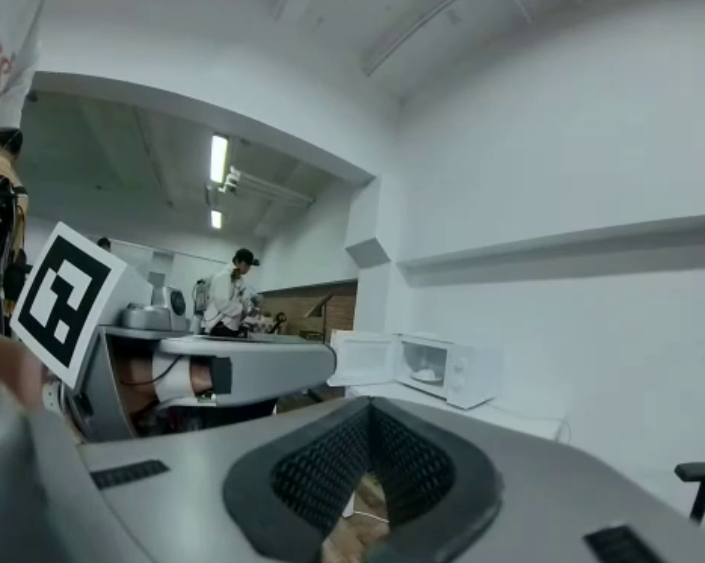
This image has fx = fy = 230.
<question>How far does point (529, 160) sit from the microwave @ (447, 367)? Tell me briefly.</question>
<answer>It's about 105.7 cm.</answer>
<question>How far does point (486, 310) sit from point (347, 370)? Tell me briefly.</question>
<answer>It's about 79.1 cm.</answer>
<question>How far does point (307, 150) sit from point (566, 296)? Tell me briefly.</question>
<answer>It's about 176.0 cm.</answer>
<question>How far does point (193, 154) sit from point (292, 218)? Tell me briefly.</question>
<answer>It's about 218.6 cm.</answer>
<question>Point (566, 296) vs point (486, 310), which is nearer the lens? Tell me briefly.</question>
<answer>The closer one is point (566, 296).</answer>
